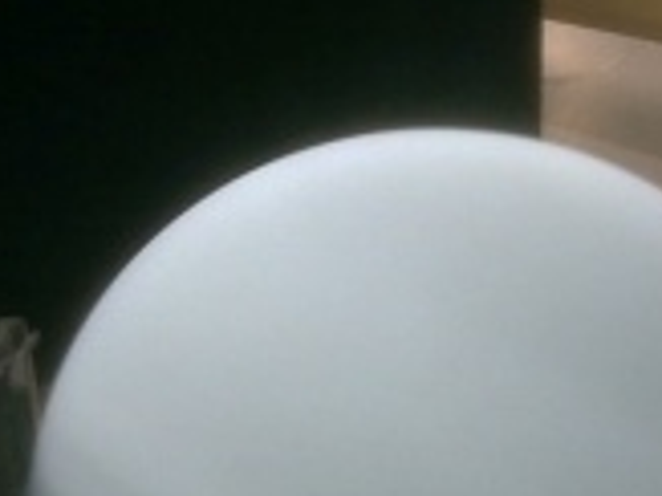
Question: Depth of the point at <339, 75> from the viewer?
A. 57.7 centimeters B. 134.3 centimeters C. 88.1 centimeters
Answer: B. 134.3 centimeters

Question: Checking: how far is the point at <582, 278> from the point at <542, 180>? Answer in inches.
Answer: 0.4 inches

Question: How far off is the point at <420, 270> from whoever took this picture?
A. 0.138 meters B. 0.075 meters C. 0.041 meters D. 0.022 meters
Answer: B. 0.075 meters

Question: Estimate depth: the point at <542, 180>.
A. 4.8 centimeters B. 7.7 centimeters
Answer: B. 7.7 centimeters

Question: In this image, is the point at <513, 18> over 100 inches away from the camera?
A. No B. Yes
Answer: A. No

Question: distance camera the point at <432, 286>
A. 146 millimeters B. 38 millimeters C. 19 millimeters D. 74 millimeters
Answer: D. 74 millimeters

